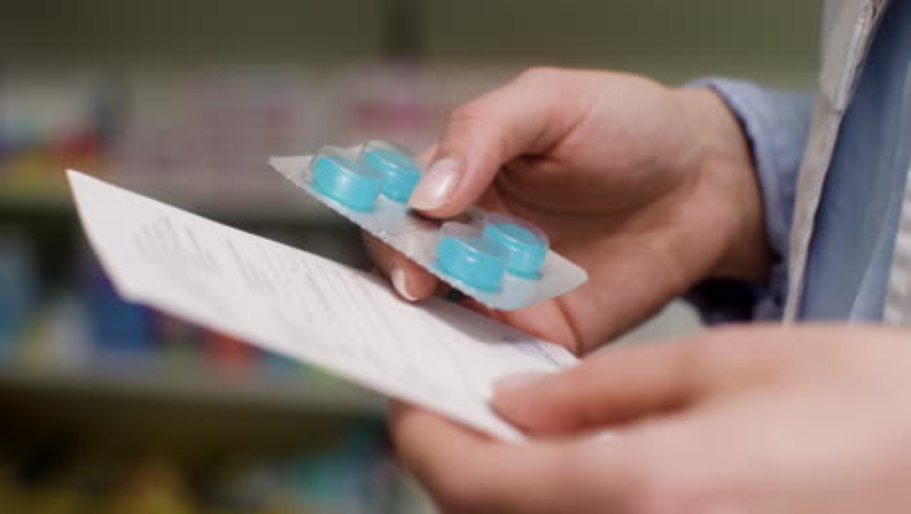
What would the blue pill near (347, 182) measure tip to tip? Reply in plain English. around 1.9cm
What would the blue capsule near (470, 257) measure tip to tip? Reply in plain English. around 1.8cm
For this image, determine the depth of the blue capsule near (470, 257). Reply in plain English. 34.6cm or so.
